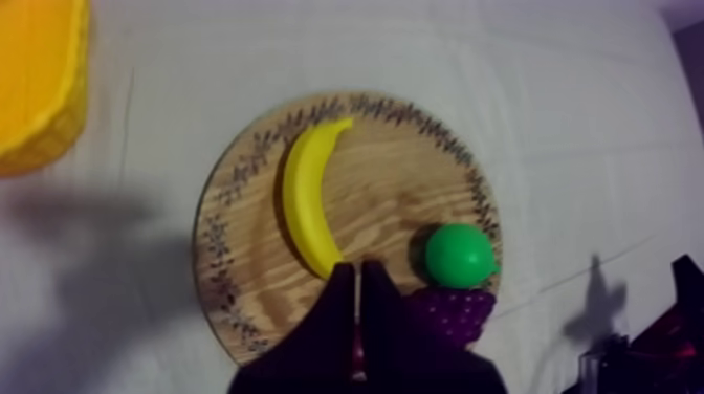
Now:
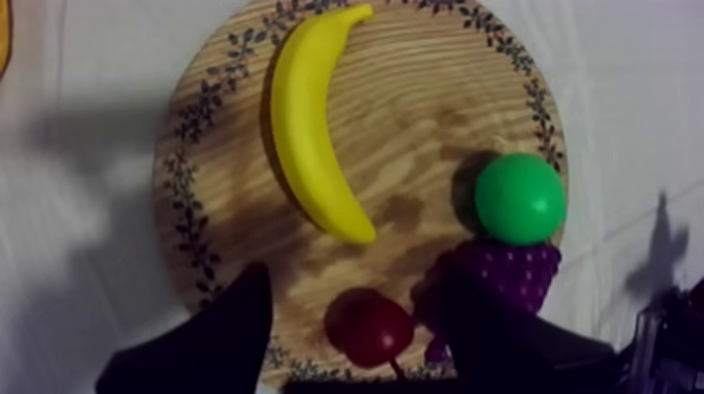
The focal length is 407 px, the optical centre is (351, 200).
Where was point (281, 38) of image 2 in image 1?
[290, 138]
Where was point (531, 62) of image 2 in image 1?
[471, 156]
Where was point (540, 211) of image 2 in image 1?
[472, 262]
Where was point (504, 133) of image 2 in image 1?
[449, 210]
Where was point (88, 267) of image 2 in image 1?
[136, 290]
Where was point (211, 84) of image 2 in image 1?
[240, 167]
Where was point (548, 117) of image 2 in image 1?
[485, 198]
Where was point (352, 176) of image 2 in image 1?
[336, 238]
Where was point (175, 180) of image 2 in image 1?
[211, 231]
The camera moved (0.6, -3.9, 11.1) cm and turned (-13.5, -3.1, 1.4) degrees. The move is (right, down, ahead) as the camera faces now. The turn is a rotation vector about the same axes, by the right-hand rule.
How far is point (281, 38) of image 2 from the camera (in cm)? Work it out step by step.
In image 1: (290, 138)
Lens distortion: too large to triangulate
Depth by eye ≈ 24.8 cm
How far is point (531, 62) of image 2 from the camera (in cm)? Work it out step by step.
In image 1: (471, 156)
Lens distortion: too large to triangulate
Depth by eye ≈ 30.4 cm
